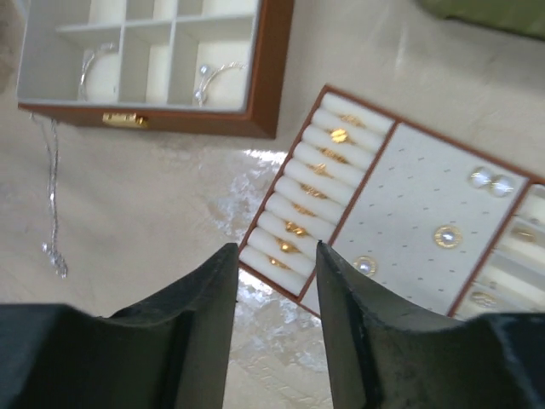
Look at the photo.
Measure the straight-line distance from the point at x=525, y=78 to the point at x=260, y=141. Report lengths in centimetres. approximately 20.0 cm
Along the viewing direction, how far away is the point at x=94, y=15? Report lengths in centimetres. approximately 35.3 cm
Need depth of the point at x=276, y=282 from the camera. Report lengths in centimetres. approximately 25.6 cm
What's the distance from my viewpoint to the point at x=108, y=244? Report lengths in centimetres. approximately 33.2 cm
